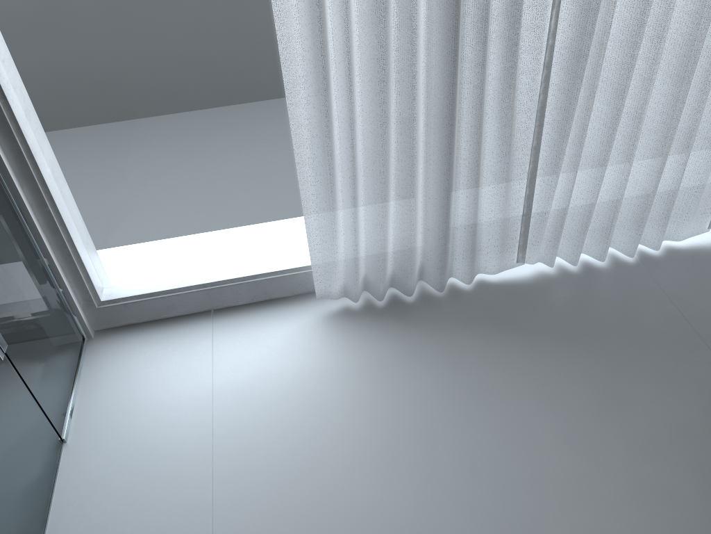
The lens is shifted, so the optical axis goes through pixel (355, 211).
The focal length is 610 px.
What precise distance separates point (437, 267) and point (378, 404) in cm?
43

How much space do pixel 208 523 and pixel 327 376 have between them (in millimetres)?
444

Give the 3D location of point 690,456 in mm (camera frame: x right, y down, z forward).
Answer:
(753, 548, 1378)

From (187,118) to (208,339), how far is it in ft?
2.09

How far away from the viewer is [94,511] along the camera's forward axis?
4.48ft

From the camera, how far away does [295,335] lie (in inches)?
67.9

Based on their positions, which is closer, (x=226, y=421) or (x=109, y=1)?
(x=109, y=1)

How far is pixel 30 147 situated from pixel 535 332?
1.36m

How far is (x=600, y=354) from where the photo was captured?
161 cm

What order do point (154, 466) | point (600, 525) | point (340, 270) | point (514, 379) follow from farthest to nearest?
point (340, 270) > point (514, 379) > point (154, 466) > point (600, 525)

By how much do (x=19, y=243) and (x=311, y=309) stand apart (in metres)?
0.78

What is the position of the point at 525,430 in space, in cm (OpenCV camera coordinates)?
(40, 52, 145)

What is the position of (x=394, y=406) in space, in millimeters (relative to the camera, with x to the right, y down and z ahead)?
(98, 483, 1527)

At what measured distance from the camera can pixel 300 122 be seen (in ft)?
4.67

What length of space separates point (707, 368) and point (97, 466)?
152cm

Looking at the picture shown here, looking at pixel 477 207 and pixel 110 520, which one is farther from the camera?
pixel 477 207

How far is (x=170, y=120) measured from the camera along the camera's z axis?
1.48m

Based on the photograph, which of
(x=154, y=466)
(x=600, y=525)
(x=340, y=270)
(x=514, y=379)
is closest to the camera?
(x=600, y=525)

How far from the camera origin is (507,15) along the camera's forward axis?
1328 mm

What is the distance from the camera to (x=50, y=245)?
5.14ft

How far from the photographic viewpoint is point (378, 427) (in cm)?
148

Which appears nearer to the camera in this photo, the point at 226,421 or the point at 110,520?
the point at 110,520

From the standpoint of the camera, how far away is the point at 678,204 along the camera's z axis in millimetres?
1824
